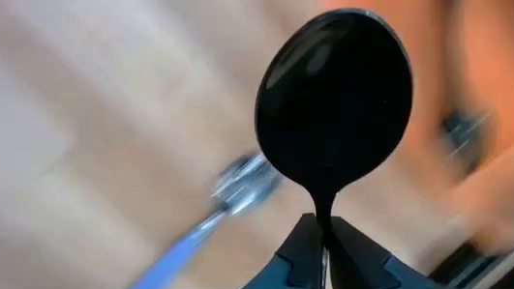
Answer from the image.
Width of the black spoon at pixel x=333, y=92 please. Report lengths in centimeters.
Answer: 4.3 cm
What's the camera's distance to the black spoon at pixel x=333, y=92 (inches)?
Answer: 3.4 in
